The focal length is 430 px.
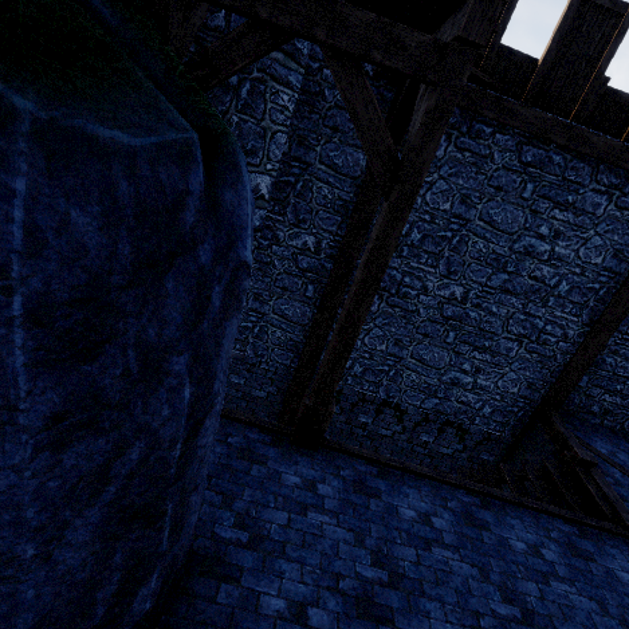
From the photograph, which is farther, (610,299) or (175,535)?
(610,299)

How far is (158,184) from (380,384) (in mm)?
7266

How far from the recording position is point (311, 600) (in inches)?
152

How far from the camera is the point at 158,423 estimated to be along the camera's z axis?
3.01m

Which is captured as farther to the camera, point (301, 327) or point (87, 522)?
point (301, 327)

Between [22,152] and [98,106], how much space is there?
0.56m

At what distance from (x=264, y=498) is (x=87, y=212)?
3.55m

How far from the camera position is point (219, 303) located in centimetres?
343

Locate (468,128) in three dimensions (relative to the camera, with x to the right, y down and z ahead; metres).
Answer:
(2.53, -3.05, 7.19)

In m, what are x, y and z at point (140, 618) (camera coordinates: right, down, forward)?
(-1.32, 2.30, 3.15)

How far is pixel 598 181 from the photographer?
7.39 m

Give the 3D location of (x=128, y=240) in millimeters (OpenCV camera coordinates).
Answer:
(-1152, -450, 2669)

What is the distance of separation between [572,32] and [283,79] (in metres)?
5.26

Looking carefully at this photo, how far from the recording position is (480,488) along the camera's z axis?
19.4 ft

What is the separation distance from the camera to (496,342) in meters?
8.67

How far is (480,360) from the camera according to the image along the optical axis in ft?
29.0

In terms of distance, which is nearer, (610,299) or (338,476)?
(338,476)

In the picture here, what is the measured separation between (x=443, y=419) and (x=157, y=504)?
7598 millimetres

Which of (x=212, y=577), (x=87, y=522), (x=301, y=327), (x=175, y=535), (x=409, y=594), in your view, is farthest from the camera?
(x=301, y=327)

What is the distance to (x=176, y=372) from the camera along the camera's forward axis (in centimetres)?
306

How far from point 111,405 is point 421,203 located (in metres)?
6.44

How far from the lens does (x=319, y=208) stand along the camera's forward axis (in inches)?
309

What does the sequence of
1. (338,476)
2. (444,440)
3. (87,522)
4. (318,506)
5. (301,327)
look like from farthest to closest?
(444,440) > (301,327) > (338,476) > (318,506) > (87,522)
